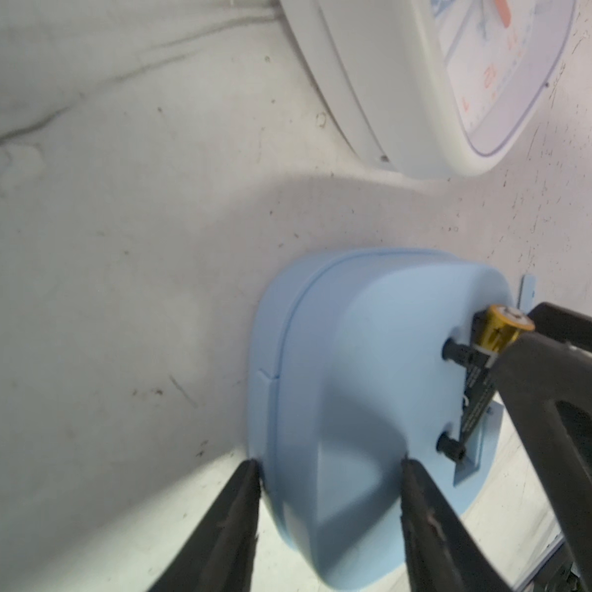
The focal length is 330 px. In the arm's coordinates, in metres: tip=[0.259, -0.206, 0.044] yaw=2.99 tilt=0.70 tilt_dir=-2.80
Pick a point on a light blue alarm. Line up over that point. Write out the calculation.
Light blue alarm: pixel (343, 389)
Spot straight below the gripper: (333, 480)
Error right in the picture ≈ -0.007 m (measured in the arm's xy plane; from this camera angle, the point appears right of the landing spot)
Error up in the picture ≈ 0.032 m
Picture right, in the arm's axes = (cos(yaw), sin(yaw)) = (cos(2.99), sin(2.99)) = (-0.989, 0.151)
Picture up, in the arm's axes = (-sin(yaw), cos(yaw)) = (-0.151, -0.989)
Move = error right × picture right + error up × picture up = -0.007 × (-0.989, 0.151) + 0.032 × (-0.151, -0.989) = (0.002, -0.033) m
New position = tip + move = (0.259, -0.206) + (0.002, -0.033) = (0.261, -0.239) m
Length of the move = √(0.002² + (-0.033)²) = 0.033 m
Lined up before the move (within 0.02 m)? 0.033 ≥ 0.02, so no
